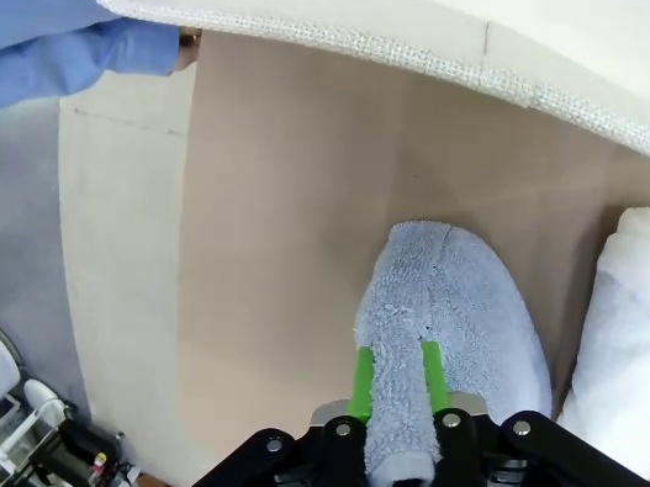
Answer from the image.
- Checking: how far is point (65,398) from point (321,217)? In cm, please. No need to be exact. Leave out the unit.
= 248
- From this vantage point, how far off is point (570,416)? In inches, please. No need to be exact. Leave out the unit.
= 9
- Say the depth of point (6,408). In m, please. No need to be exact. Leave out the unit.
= 2.23
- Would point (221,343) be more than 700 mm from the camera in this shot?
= No.
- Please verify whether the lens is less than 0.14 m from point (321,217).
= No.
